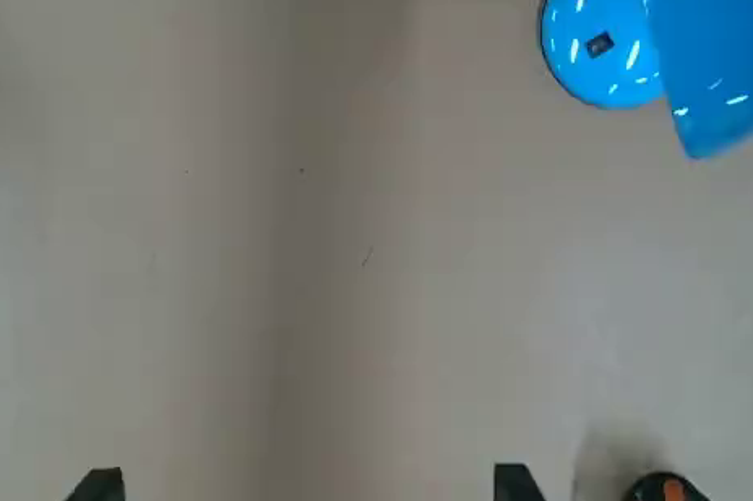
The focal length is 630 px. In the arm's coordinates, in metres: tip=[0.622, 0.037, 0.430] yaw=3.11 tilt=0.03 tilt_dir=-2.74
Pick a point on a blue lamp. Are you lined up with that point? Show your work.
Blue lamp: at (716, 18)
Where the gripper would land: (329, 261)
Gap right in the picture: about 0.157 m
Gap up in the picture: about 0.135 m
Picture right, in the arm's axes = (cos(yaw), sin(yaw)) = (cos(3.11), sin(3.11)) = (-1.000, 0.032)
Picture up, in the arm's axes = (-sin(yaw), cos(yaw)) = (-0.032, -1.000)
Move = gap right * picture right + gap up * picture up = 0.157 * (-1.000, 0.032) + 0.135 * (-0.032, -1.000) = (-0.161, -0.130) m
New position = tip + move = (0.622, 0.037) + (-0.161, -0.130) = (0.461, -0.093) m
Length of the move = sqrt((-0.161)^2 + (-0.130)^2) = 0.207 m
Lined up (within 0.02 m)? 0.207 >= 0.02, so no
